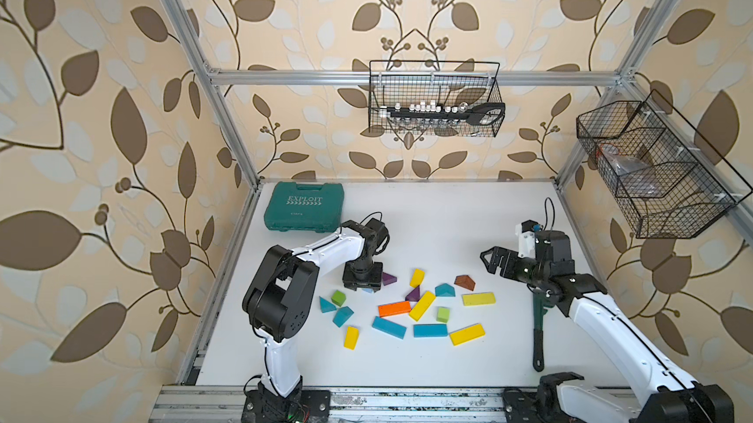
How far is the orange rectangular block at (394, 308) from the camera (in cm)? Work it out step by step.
Edges: (378, 311), (410, 306)
Real size: about 9.2 cm
Size in the image = sqrt((410 - 378)^2 + (311 - 306)^2) = 32 px
Focal length: about 320 px
Distance from the camera = focal length * real size / size in the image = 320 * 9.2 / 32 = 92.0 cm
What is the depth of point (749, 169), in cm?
61.1
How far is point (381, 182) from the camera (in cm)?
125.1
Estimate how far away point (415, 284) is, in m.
0.953
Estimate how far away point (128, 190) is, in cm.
68.4
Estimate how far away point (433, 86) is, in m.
0.935
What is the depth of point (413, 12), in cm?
82.3
